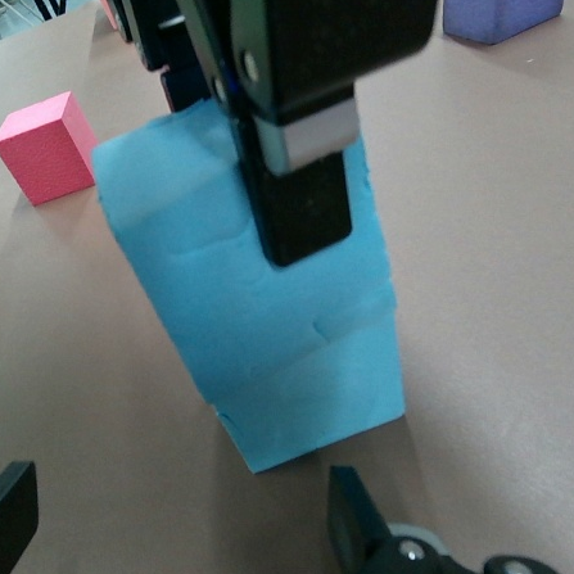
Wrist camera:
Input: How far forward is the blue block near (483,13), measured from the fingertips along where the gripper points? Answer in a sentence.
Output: Along the tool axis, the blue block near (483,13) sits beyond the tool tip by 22.9 centimeters.
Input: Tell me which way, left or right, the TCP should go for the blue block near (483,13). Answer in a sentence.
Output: Compared with the jaws, the blue block near (483,13) is off to the right.
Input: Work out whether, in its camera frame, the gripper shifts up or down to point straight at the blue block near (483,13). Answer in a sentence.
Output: To point right at the blue block near (483,13), the image-frame shift for the gripper is up.
